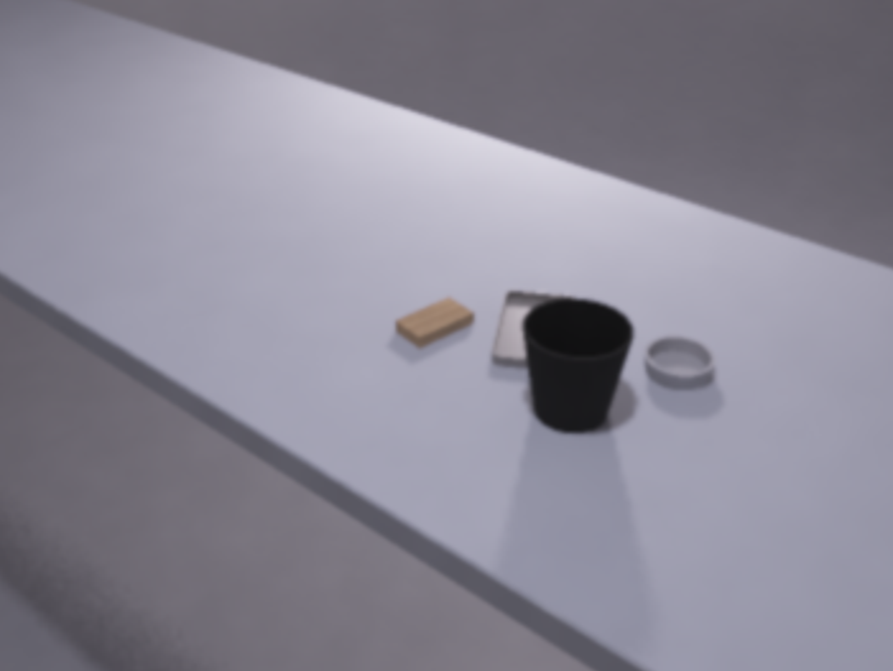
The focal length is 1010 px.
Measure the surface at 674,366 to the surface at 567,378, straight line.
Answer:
Roughly 0.147 meters.
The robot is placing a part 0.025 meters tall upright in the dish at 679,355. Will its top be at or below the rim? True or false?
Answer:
False.
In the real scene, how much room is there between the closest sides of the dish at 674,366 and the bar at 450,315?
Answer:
Roughly 0.152 meters.
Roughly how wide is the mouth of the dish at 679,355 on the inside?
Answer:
Roughly 0.051 meters.
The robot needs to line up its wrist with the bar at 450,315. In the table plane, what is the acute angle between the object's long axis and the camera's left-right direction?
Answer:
Roughly 40 deg.
